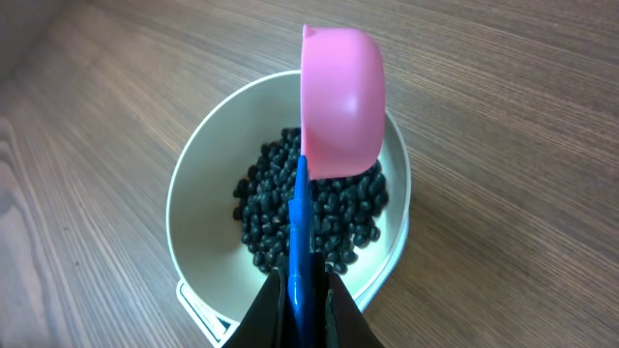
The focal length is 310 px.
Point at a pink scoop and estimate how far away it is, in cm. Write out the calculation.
Location: (342, 73)
Opposite edges: (342, 28), (342, 176)
Span in the image = 176 − 28 = 148 px
Physical span ≈ 6.8 cm
Depth = focal length × physical span ÷ span in the image = 310 × 6.8 ÷ 148 = 14.2 cm
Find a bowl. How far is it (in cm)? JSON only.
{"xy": [246, 121], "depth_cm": 25.5}
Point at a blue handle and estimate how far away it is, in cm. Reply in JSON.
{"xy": [300, 206], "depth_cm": 9.3}
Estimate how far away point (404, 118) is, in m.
0.286
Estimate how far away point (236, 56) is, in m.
0.400
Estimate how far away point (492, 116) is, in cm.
25.7
